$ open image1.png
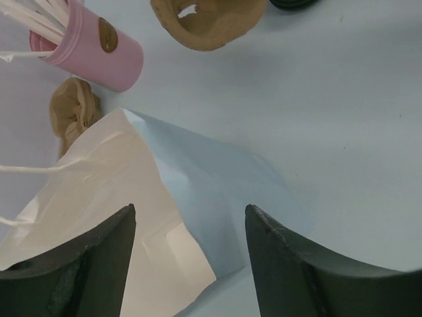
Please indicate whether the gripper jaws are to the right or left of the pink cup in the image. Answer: right
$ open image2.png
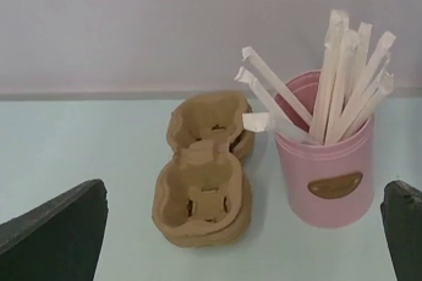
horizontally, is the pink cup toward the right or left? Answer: right
